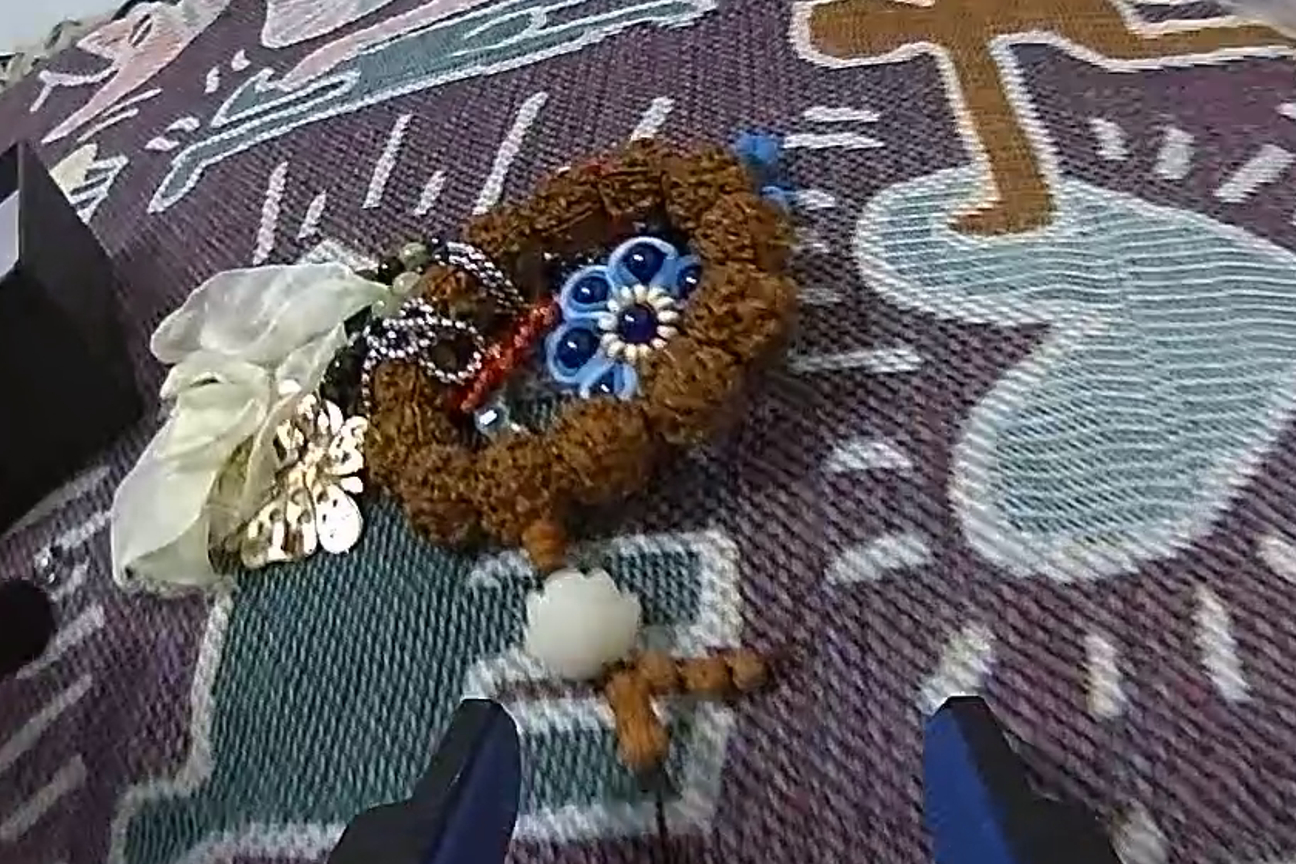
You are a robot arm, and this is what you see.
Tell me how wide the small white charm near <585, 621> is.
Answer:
Approximately 1.9 cm.
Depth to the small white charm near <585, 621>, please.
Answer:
Approximately 15.2 cm.
